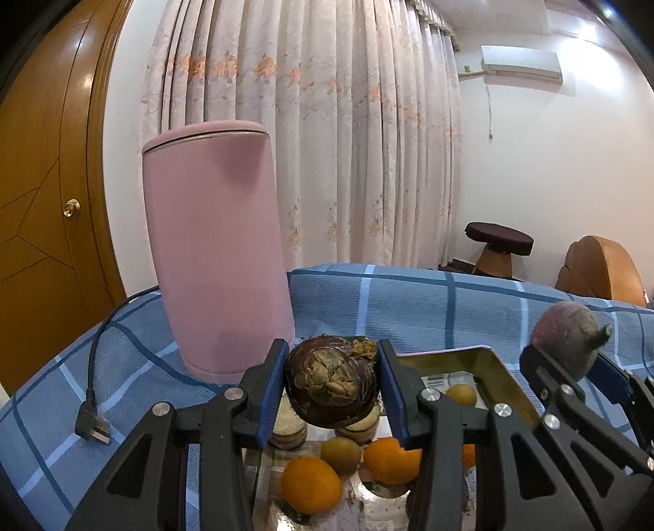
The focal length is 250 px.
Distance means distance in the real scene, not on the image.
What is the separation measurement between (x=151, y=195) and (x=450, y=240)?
96.64 inches

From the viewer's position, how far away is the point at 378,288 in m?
0.291

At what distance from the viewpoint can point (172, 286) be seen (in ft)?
0.590

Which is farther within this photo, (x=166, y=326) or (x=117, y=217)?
(x=117, y=217)

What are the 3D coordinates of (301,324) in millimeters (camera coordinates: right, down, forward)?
(-34, 52, 308)

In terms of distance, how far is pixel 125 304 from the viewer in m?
0.302

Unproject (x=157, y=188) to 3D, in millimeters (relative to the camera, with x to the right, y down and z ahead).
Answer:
(-128, -69, 146)

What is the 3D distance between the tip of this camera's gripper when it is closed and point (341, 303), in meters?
0.170

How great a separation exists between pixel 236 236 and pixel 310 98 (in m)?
1.042

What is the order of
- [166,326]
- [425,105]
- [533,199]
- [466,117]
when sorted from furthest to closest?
[466,117], [533,199], [425,105], [166,326]

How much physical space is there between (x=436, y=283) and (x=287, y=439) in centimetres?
23.5

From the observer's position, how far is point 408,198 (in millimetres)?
1547

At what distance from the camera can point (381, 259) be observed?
139.0cm

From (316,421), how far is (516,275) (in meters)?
2.684

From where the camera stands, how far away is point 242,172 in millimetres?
164

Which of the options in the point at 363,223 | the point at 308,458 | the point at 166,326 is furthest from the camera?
the point at 363,223

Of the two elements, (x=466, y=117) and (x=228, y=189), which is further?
(x=466, y=117)

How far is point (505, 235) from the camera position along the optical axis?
5.238ft

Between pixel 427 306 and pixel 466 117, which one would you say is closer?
pixel 427 306

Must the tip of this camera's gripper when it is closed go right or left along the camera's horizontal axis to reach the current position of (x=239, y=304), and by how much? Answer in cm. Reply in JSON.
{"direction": "left", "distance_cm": 7.4}

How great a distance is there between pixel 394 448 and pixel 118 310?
0.397 meters

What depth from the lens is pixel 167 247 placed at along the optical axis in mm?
165

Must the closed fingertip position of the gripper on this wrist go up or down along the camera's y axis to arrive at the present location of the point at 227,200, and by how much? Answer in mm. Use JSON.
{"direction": "up", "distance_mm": 93}

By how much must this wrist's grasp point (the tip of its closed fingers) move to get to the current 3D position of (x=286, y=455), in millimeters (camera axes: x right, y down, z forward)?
(-31, 92, 20)

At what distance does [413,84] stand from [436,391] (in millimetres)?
1823

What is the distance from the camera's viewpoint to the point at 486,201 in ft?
6.650

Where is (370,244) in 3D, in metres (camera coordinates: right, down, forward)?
(0.220, -0.201, 1.338)
